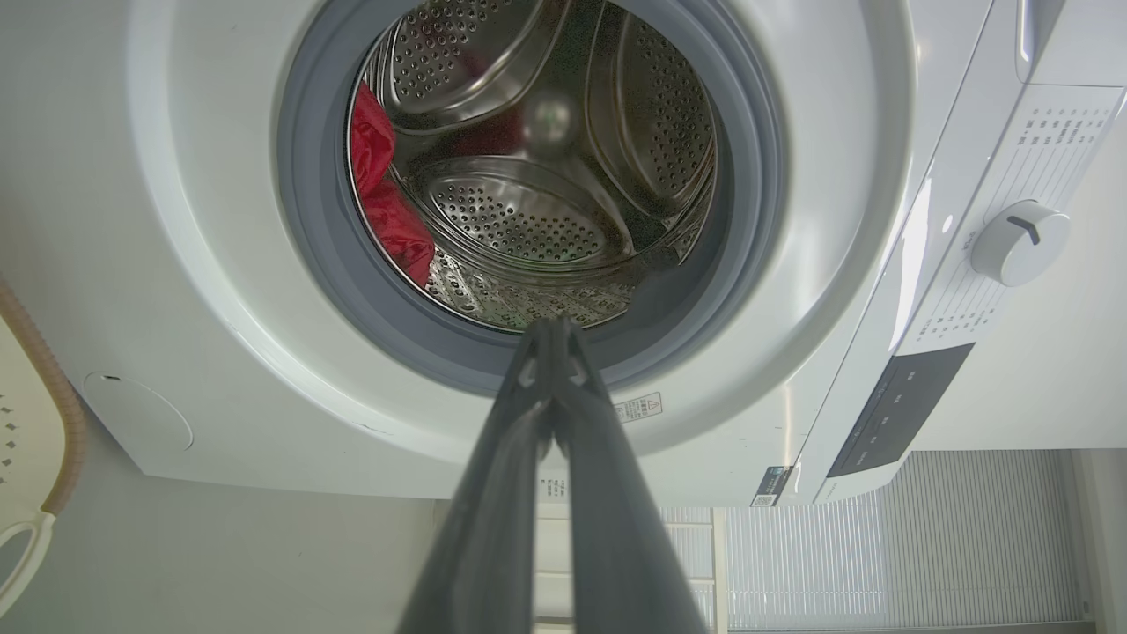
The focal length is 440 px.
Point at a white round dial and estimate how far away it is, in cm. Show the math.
Position in the image: (1020, 243)
Opposite edges: (1001, 282), (1040, 203)
Size in the image = √((1040 - 1001)² + (282 - 203)²) = 88 px
Physical size ≈ 5.5 cm
Distance = focal length · physical size / size in the image = 440 · 5.5 / 88 = 27.5 cm
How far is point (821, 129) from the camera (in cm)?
26.5
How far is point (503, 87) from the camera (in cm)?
60.3
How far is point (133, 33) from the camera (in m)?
0.237
